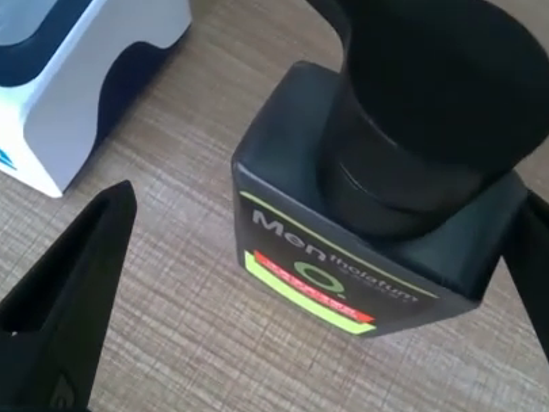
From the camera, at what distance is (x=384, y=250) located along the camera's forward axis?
95mm

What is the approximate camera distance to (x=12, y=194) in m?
0.192

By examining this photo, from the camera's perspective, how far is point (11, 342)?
71 millimetres

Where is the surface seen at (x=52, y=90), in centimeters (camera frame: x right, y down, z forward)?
(-7.6, -4.0, 15.0)

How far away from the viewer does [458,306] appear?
0.100m

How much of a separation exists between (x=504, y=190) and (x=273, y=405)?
0.409 ft

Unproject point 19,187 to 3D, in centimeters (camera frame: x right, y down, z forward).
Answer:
(-11.2, -0.8, 19.3)

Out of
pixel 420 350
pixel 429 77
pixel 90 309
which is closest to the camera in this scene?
pixel 429 77

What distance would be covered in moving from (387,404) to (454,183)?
0.143m

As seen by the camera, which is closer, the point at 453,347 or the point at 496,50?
the point at 496,50

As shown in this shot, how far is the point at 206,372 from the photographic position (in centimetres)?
17.7

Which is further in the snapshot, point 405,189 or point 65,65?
point 65,65

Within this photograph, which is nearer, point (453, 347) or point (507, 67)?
point (507, 67)

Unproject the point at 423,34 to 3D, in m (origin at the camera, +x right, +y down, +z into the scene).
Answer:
(0.023, -0.026, 0.068)

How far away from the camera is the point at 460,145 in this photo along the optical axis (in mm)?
64

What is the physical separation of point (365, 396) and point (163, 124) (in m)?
0.151

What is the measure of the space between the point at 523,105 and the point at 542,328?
2.13 inches

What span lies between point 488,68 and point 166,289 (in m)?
0.153

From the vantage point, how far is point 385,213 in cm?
8.3

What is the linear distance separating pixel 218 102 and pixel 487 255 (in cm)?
15.4

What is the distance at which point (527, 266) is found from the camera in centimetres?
10.0

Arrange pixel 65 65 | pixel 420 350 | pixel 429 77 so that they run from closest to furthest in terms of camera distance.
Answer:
pixel 429 77
pixel 65 65
pixel 420 350

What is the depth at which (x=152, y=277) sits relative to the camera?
187mm
